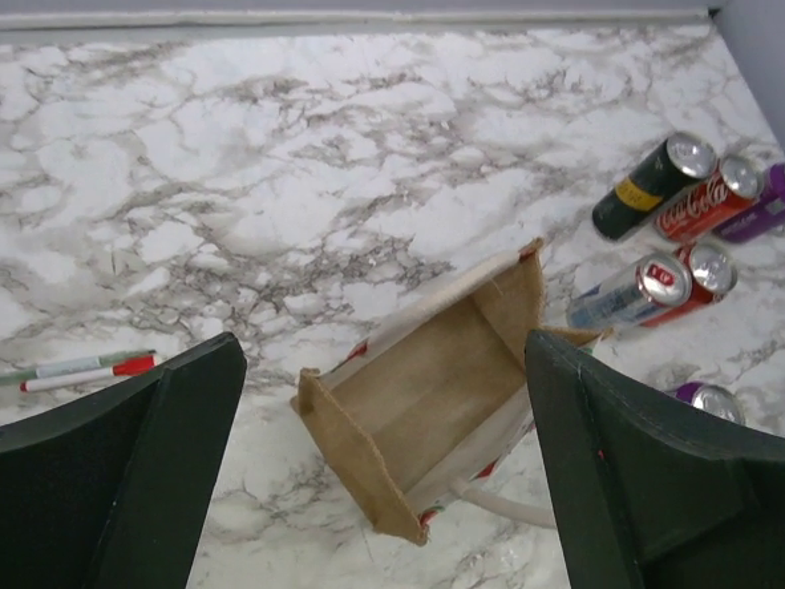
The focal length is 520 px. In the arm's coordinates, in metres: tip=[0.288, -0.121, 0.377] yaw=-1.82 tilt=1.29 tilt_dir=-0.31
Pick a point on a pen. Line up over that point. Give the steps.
Pen: pixel (72, 367)
Going straight down, the gripper lands at: (311, 451)
Offset right in the picture ≈ -0.211 m
Offset up in the picture ≈ 0.065 m
Picture right, in the arm's axes = (cos(yaw), sin(yaw)) = (cos(-1.82), sin(-1.82)) = (-0.247, -0.969)
Picture up, in the arm's axes = (-sin(yaw), cos(yaw)) = (0.969, -0.247)
Move = offset right × picture right + offset up × picture up = -0.211 × (-0.247, -0.969) + 0.065 × (0.969, -0.247) = (0.115, 0.188) m
New position = tip + move = (0.288, -0.121) + (0.115, 0.188) = (0.403, 0.067) m
Length of the move = √(0.115² + 0.188²) = 0.220 m
Lined up to begin with (within 0.02 m)? 0.220 ≥ 0.02, so no
